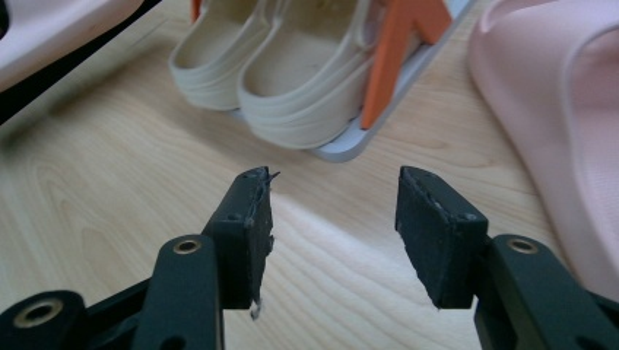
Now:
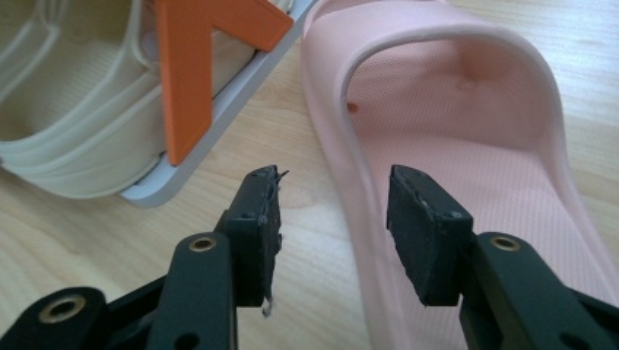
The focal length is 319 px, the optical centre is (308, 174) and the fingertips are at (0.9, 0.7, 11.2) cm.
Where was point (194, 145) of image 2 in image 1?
[379, 114]
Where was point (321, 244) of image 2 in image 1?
[503, 195]
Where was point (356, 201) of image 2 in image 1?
[553, 162]
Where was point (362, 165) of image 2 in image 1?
[574, 132]
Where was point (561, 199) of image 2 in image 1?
out of view
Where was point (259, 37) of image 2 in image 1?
[432, 31]
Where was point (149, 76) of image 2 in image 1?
[359, 56]
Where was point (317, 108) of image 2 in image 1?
[503, 89]
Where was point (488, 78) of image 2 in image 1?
out of view
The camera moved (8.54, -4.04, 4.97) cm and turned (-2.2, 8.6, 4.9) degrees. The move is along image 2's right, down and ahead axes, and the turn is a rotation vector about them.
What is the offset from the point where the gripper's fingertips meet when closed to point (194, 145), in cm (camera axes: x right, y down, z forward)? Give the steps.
In image 1: (379, 114)
Lens distortion: small
Without the rotation = (379, 114) rotated by (2.2, -8.6, -4.9) degrees = (325, 99)
Disparity in x = 325 − 194 = 131 px
Pixels from centre = 325 − 308 = 17 px
Depth = (focal length × move right − pixels from centre × move ahead) / disparity = (319 × 8.54 − 17 × 4.97) / 131 = (2724.26 − 84.49) / 131 = 2639.77 / 131 = 20.2 cm
Right of the camera = (x − centre x) × depth / focal length = (194 − 308) × 20.2 / 319 = -7.2 cm
Down from the camera = (y − centre y) × depth / focal length = (145 − 174) × 20.2 / 319 = -1.8 cm
Offset = (right, down, depth) − fingertips = (-7.2, -1.8, 20.2) − (0.9, 0.7, 11.2) = (-8.1, -2.5, 9.0) cm
Would closing now pinch that exact spot? no
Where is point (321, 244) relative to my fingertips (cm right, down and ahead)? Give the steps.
In image 1: (503, 195)
Lens distortion: small
Without the rotation = (503, 195) rotated by (2.2, -8.6, -4.9) degrees = (443, 168)
Disparity in x = 443 − 321 = 122 px
Pixels from centre = 443 − 308 = 135 px
Depth = (focal length × move right − pixels from centre × move ahead) / disparity = (319 × 8.54 − 135 × 4.97) / 122 = (2724.26 − 670.95) / 122 = 2053.31 / 122 = 16.8 cm
Right of the camera = (x − centre x) × depth / focal length = (321 − 308) × 16.8 / 319 = 0.7 cm
Down from the camera = (y − centre y) × depth / focal length = (244 − 174) × 16.8 / 319 = 3.7 cm
Offset = (right, down, depth) − fingertips = (0.7, 3.7, 16.8) − (0.9, 0.7, 11.2) = (-0.2, 3.0, 5.6) cm
Would closing now pinch that exact spot? no
